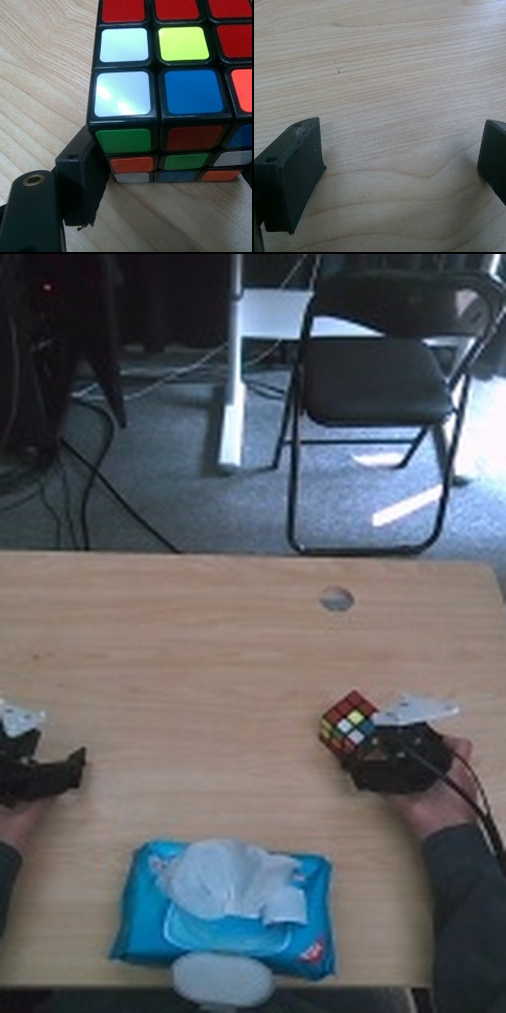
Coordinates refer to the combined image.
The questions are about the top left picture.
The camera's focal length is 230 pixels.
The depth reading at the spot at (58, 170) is seven centimetres.
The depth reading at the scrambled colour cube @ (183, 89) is five centimetres.
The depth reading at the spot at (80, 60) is fifteen centimetres.
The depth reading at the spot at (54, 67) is fourteen centimetres.
